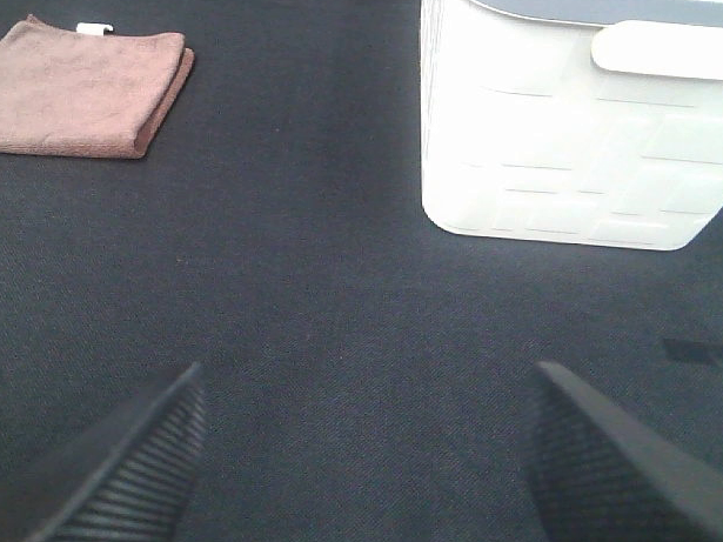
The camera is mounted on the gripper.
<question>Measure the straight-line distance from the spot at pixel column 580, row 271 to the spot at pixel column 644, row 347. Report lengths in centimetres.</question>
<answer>~7.0 centimetres.</answer>
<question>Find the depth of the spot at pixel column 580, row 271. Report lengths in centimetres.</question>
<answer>~44.1 centimetres.</answer>
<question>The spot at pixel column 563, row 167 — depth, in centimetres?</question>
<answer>~38.0 centimetres.</answer>
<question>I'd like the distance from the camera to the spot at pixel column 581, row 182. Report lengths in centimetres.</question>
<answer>~39.0 centimetres.</answer>
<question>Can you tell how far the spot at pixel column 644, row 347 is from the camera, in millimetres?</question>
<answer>~404 millimetres.</answer>
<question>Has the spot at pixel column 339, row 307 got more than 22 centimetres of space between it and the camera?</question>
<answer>Yep.</answer>
